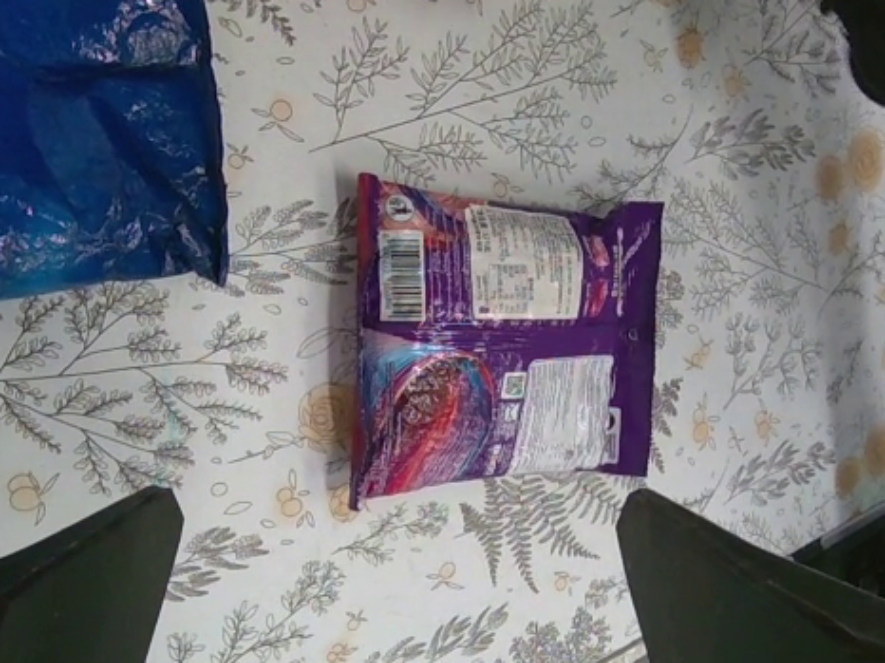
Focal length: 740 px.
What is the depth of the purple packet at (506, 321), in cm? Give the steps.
Actual size: about 11.9 cm
Edge pixels: (503, 474), (510, 206)
Apparent size = sqrt((510 - 503)^2 + (474 - 206)^2) = 268 px
Depth = focal length * actual size / apparent size = 740 * 11.9 / 268 = 32.9 cm
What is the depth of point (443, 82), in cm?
32.0
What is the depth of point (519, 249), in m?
0.315
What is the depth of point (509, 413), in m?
0.326
